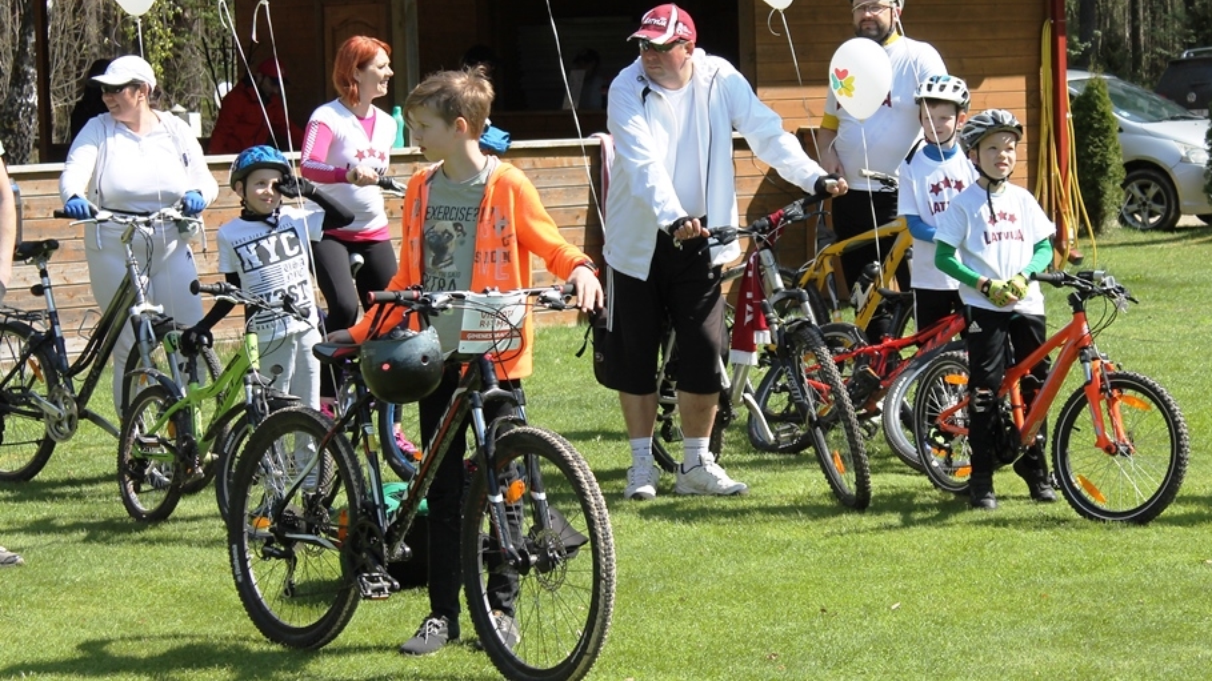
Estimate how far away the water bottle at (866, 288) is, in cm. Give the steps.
Edge pixels: (879, 262), (853, 308)
Actual size ~ 25.1 cm
Apparent size = sqrt((879 - 853)**2 + (308 - 262)**2) = 53 px
Focal length ~ 3620 px
Distance = focal length * actual size / apparent size = 3620 * 25.1 / 53 = 1714.4 cm
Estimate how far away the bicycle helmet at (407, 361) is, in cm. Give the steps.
Edge pixels: (359, 365), (444, 365)
Actual size ~ 22.9 cm
Apparent size = 444 - 359 = 85 px
Distance = focal length * actual size / apparent size = 3620 * 22.9 / 85 = 975.3 cm
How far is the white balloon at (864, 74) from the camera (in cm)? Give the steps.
Edge pixels: (860, 37), (860, 122)
Actual size ~ 39.4 cm
Apparent size = 122 - 37 = 85 px
Distance = focal length * actual size / apparent size = 3620 * 39.4 / 85 = 1678.0 cm
